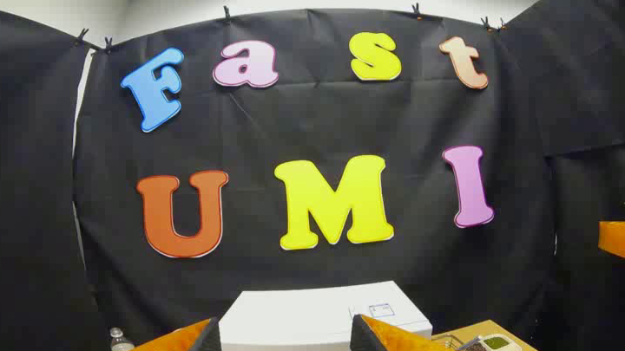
The z-distance from the camera to the point at (219, 238) is 741 millimeters.
From where the picture was taken, the point at (464, 218) is about 777 millimeters away.
The 3D distance between the point at (392, 279) and the point at (191, 209) comes to 645 millimeters.
From where the picture was taken, the point at (392, 279) is about 749 millimeters away.
The Euclidean distance from the point at (160, 122) to the point at (161, 11) measures 649 millimeters.
